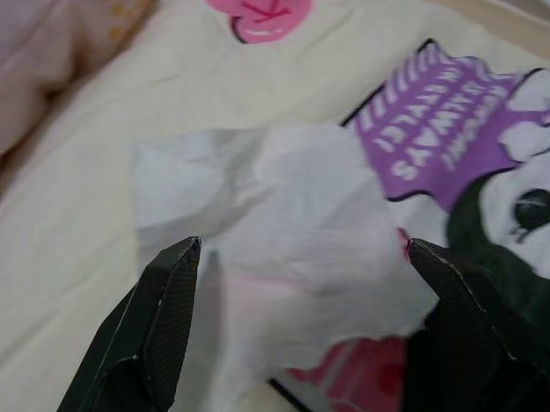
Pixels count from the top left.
The tissue @ [285, 242] sits 12.3 cm from the camera.
Measured from the camera, the surface at [424, 326] is 10.4 cm away.
Taking depth into account, the tissue @ [285, 242] and the surface at [333, 33] are 13.1 cm apart.
